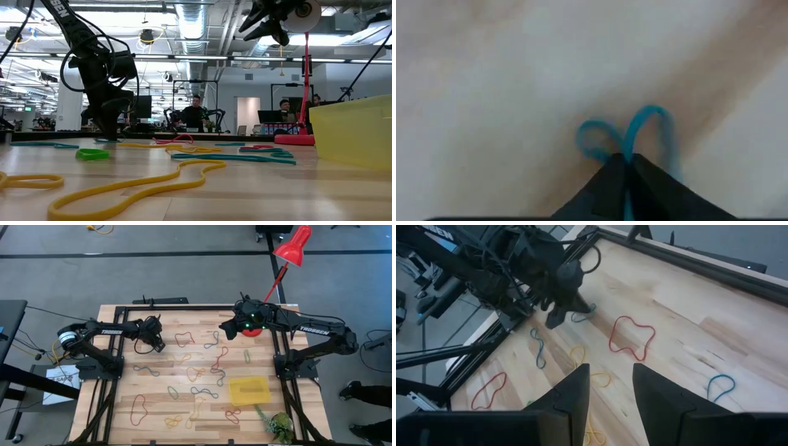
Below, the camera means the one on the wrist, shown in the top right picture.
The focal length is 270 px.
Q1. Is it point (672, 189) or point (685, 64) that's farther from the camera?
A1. Point (685, 64).

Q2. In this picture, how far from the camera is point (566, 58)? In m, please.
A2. Around 0.111 metres.

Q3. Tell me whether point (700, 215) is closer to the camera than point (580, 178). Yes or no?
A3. Yes.

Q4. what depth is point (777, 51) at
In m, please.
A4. Around 0.117 metres.

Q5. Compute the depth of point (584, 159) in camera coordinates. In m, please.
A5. Around 0.111 metres.

